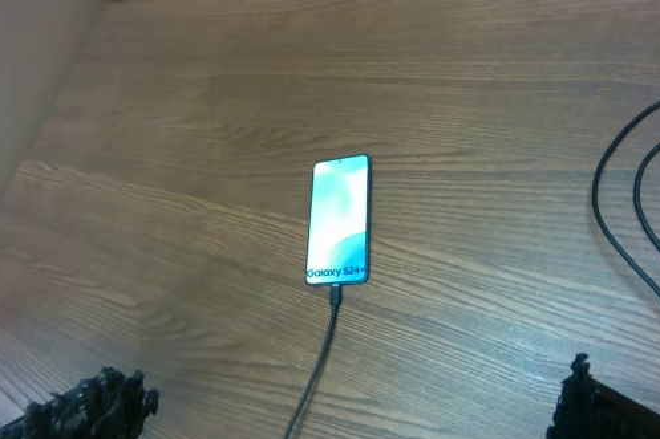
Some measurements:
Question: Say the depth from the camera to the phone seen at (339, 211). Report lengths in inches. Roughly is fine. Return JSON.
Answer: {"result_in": 20}

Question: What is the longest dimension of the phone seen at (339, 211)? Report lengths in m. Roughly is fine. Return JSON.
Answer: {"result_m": 0.16}

